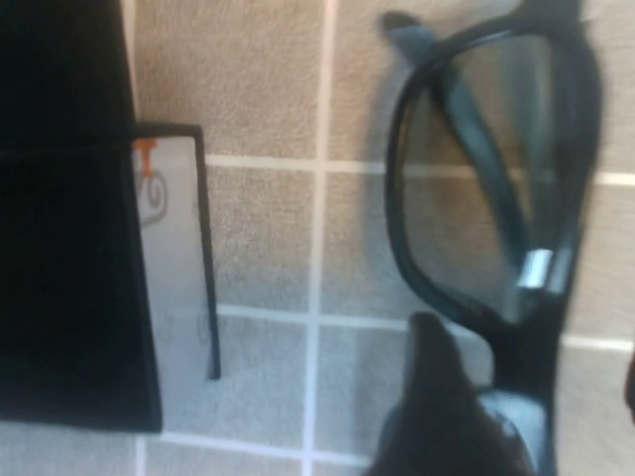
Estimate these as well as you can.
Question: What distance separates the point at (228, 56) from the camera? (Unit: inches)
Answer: 6.2 in

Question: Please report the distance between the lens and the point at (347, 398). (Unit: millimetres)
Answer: 170 mm

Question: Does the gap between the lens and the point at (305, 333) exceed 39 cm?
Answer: no

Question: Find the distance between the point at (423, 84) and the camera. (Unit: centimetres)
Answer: 14.4 cm

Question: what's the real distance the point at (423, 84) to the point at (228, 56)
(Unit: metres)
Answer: 0.051 m

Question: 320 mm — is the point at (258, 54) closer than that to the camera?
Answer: yes

